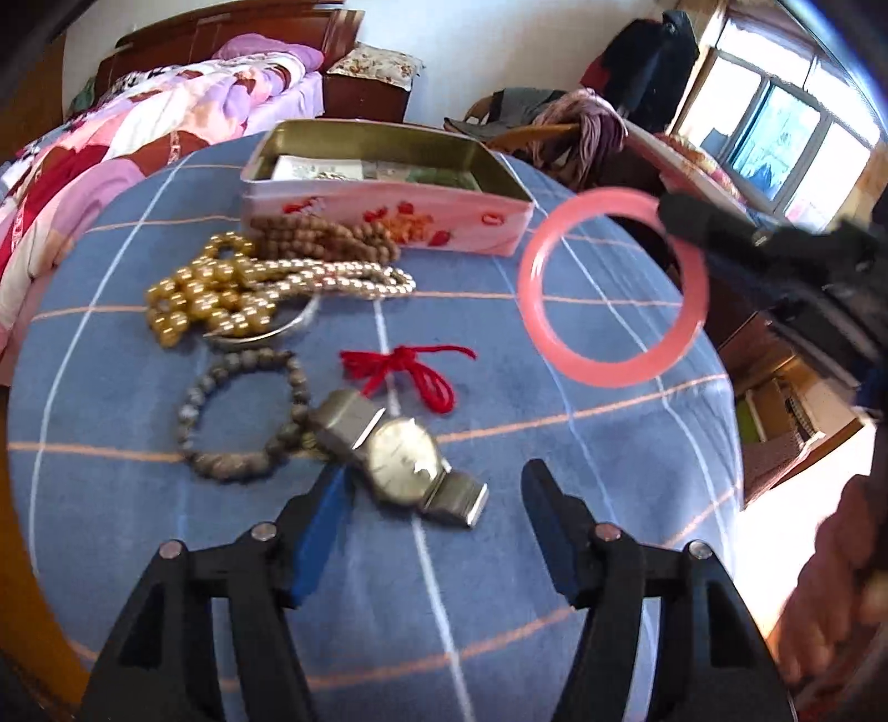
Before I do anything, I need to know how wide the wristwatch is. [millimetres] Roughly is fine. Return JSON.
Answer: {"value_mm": 29}
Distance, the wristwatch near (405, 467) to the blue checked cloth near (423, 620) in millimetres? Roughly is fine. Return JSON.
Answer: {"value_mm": 57}
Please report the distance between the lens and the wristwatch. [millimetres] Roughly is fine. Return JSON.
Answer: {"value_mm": 114}
